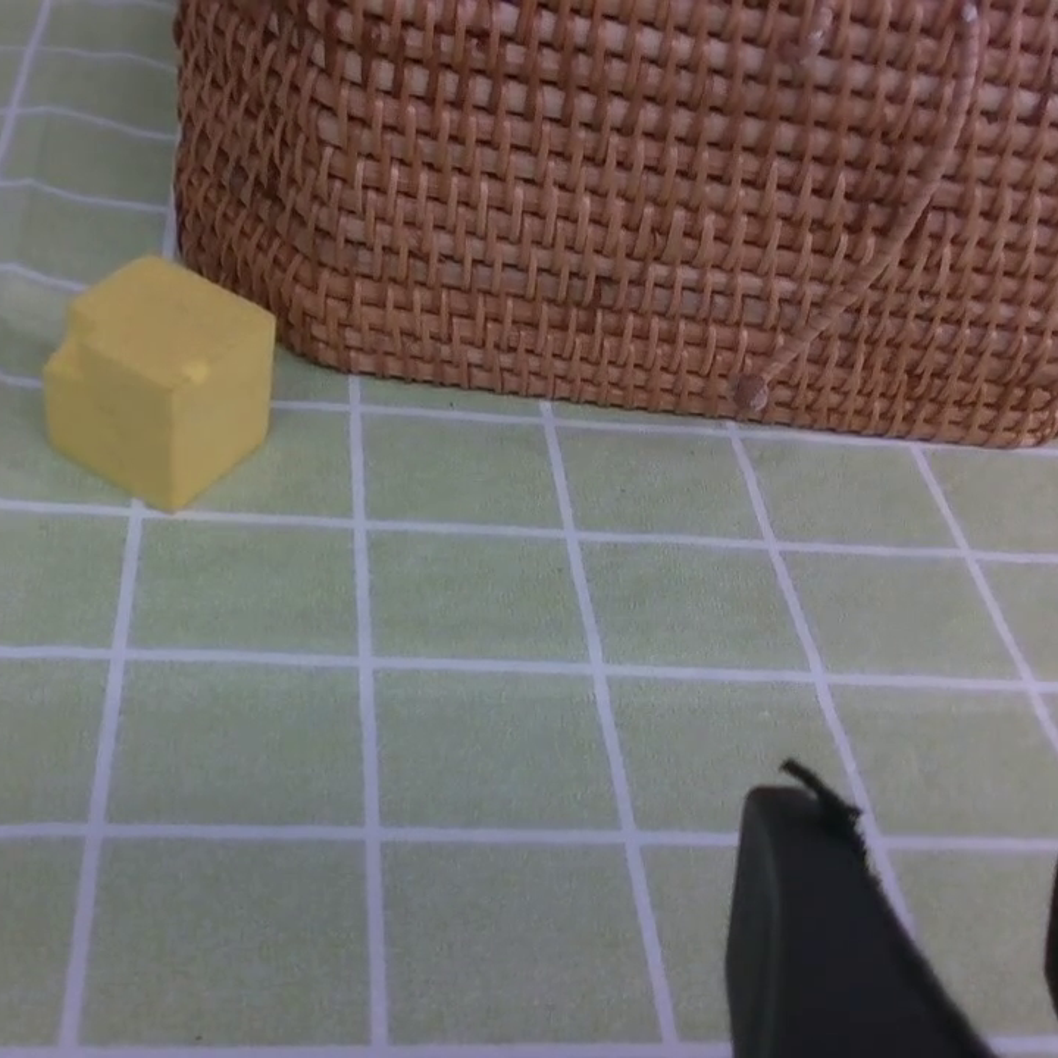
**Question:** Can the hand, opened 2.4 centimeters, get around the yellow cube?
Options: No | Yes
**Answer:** No

